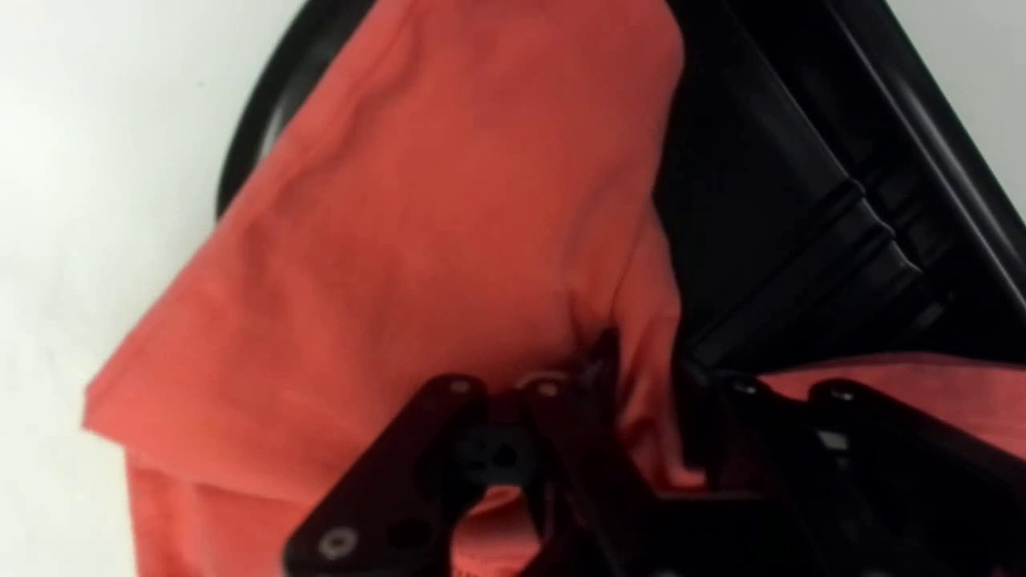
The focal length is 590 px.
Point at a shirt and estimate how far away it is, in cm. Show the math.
Position in the image: (450, 199)
Edge pixels: (163, 295), (672, 274)
Span in the image = √((672 − 163)² + (295 − 274)²) = 509 px
True span ≈ 12.3 cm
Distance = focal length × true span / span in the image = 590 × 12.3 / 509 = 14.3 cm
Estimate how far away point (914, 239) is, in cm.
17.3
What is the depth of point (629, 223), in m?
0.144
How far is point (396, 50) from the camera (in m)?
0.133
